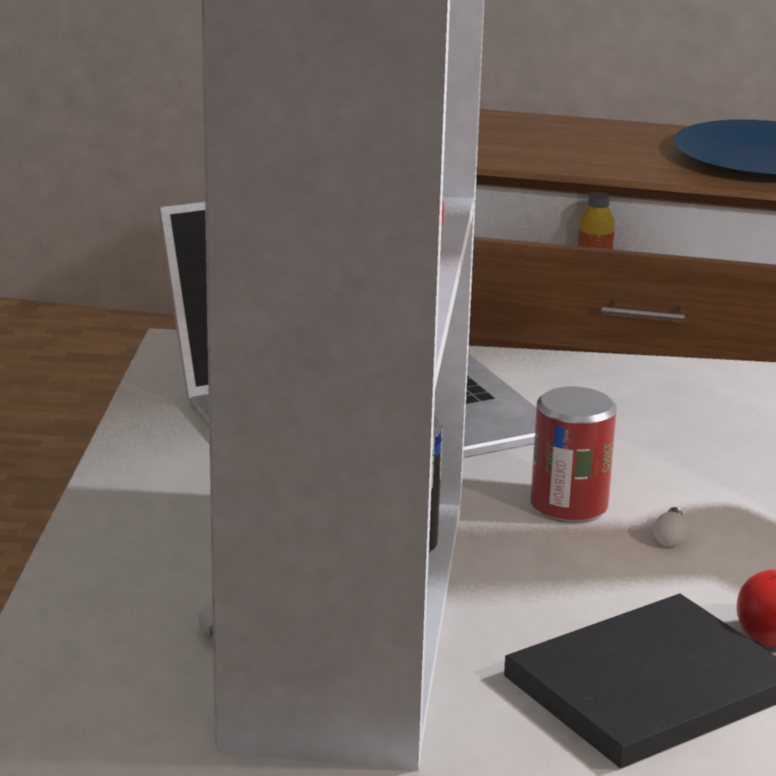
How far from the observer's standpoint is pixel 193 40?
3.79 meters

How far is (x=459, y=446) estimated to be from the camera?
1677 millimetres

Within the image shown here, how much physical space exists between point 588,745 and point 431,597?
0.22 m

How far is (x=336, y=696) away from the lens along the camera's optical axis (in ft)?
4.38

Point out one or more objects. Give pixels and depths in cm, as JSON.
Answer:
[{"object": "bulb", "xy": [671, 528], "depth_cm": 165.2}]

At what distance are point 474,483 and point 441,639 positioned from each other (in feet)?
0.93

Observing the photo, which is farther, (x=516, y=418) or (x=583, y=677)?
(x=516, y=418)

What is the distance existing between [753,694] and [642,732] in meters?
0.11

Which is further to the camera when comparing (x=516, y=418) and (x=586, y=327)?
(x=586, y=327)

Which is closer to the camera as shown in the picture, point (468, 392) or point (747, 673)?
point (747, 673)

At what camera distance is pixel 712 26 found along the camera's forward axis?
3.56m

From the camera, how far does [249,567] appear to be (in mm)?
1299

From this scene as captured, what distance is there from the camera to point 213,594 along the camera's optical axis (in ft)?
4.33

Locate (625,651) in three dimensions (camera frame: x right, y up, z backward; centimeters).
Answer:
(19.1, -21.2, -147.1)

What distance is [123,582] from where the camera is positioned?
5.217 feet

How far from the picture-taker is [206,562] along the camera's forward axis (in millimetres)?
1624

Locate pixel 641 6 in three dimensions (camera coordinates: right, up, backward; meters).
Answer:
(0.495, 0.745, -3.573)

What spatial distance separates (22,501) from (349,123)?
2.22 m
